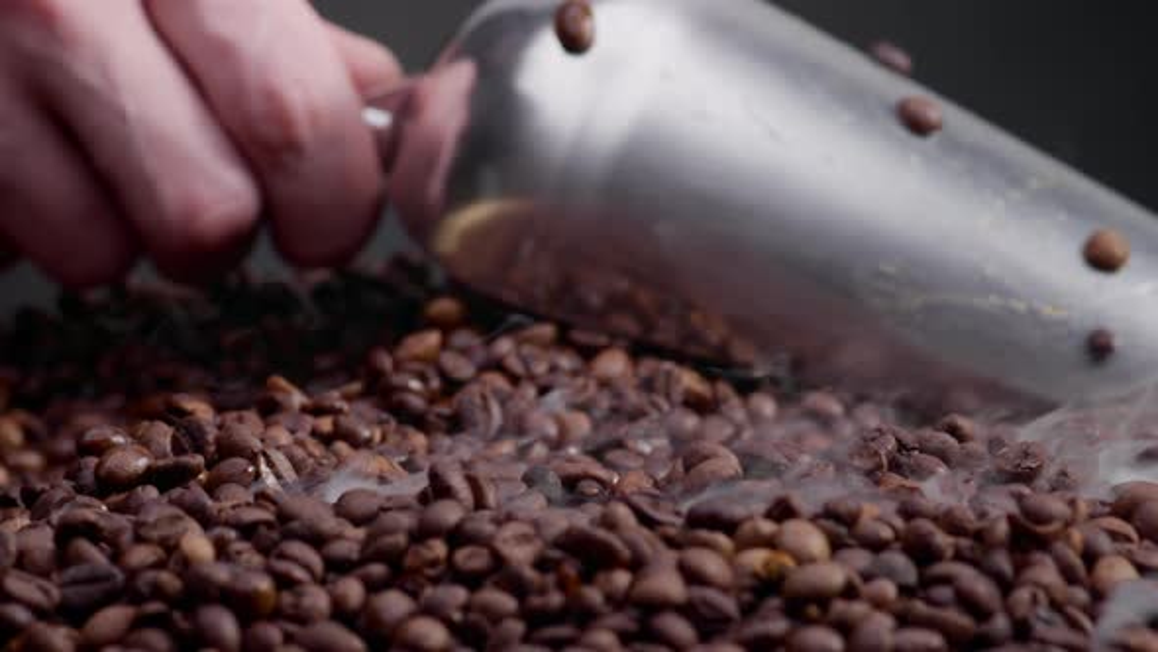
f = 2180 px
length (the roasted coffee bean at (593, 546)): 1 centimetre
